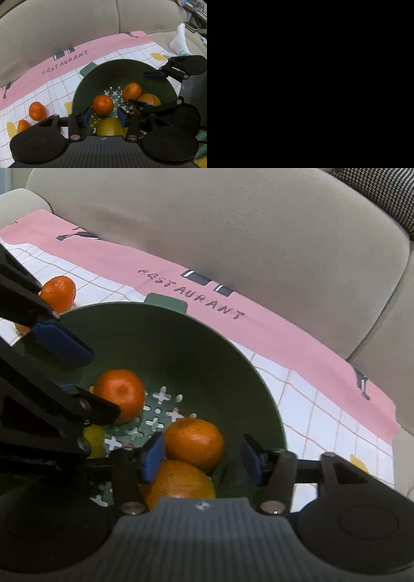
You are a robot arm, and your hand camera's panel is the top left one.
The white sock at (179, 38) or the dark green colander at (90, 82): which one is farther away from the camera? Answer: white sock
The yellow-green pear at (110, 127) or the cloth at (51, 90): which one is farther away from the camera? Answer: cloth
The spot at pixel (51, 91) or the spot at pixel (89, 78): which one is farther away from the camera? Answer: spot at pixel (51, 91)
The tangerine at (102, 105) or the spot at pixel (63, 34): which one is farther away from the camera? Answer: spot at pixel (63, 34)
The spot at pixel (119, 59) or the spot at pixel (182, 51): which one is farther away from the camera? Answer: spot at pixel (182, 51)
The spot at pixel (144, 120) or the spot at pixel (42, 49): which one is farther away from the camera? Answer: spot at pixel (42, 49)
how far is it the tangerine at (102, 105) to the cloth at (51, 90)
[millimeters] Digits only. Answer: 163
Can you estimate how far the spot at pixel (63, 34) is from the white sock at (179, 38)? [millimeters] Digits only. Answer: 525
